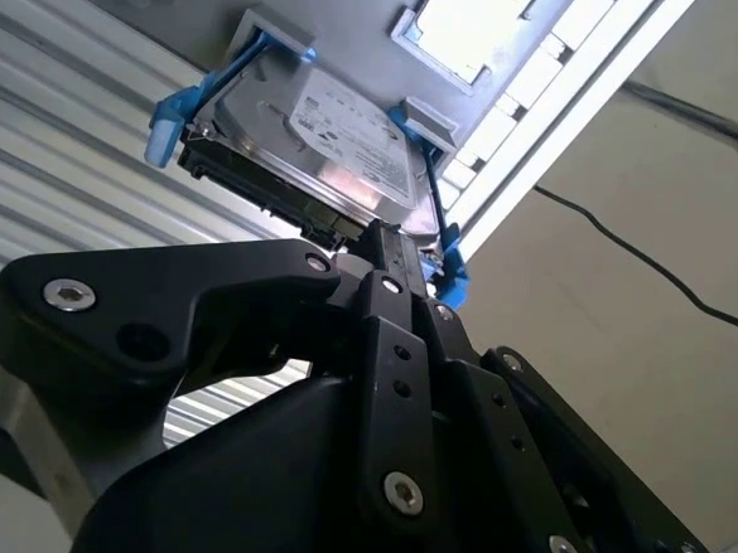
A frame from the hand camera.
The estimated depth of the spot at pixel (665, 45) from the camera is 1.017 m.
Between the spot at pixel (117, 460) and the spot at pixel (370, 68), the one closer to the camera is the spot at pixel (117, 460).
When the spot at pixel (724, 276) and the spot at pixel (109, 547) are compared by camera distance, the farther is the spot at pixel (724, 276).
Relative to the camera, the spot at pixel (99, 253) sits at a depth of 0.080 m.
